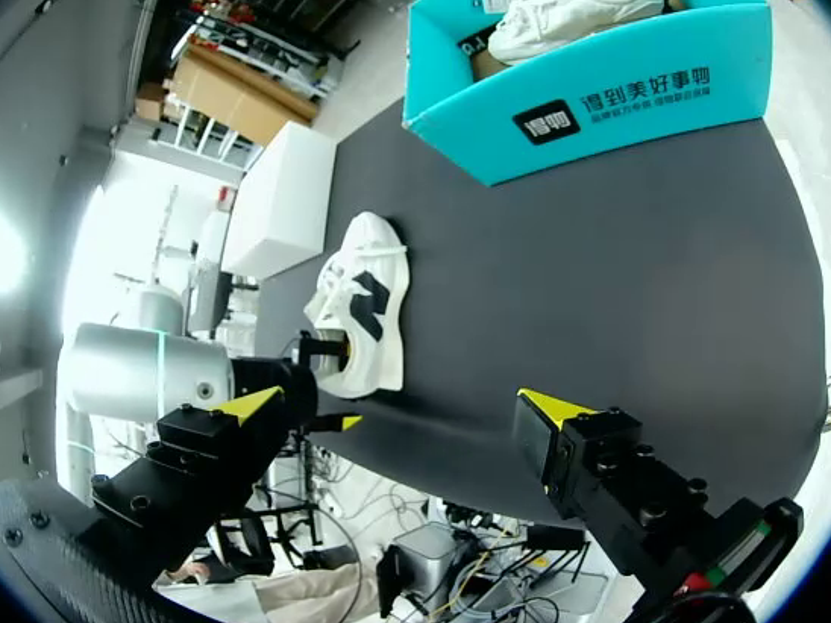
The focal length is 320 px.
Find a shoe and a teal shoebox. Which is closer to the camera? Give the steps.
Shoe: at (364, 279), depth ≈ 45.1 cm
Teal shoebox: at (576, 90), depth ≈ 21.2 cm
Depths: 21.2 < 45.1
Closer: teal shoebox
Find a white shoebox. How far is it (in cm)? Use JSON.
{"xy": [276, 226], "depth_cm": 60.8}
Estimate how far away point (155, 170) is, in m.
3.56
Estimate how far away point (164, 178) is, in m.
3.67
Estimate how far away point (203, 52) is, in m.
2.14
